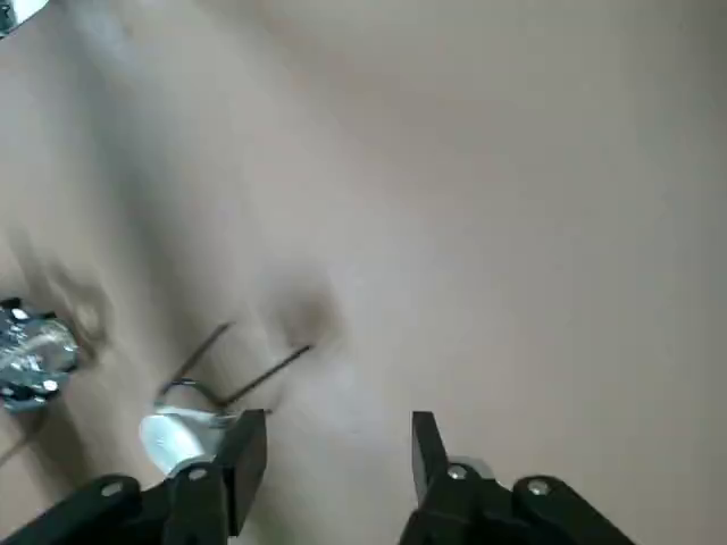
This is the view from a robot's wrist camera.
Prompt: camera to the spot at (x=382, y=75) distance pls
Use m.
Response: About 0.376 m

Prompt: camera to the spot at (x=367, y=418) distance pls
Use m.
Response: About 0.479 m

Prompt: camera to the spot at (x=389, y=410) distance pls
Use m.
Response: About 0.466 m

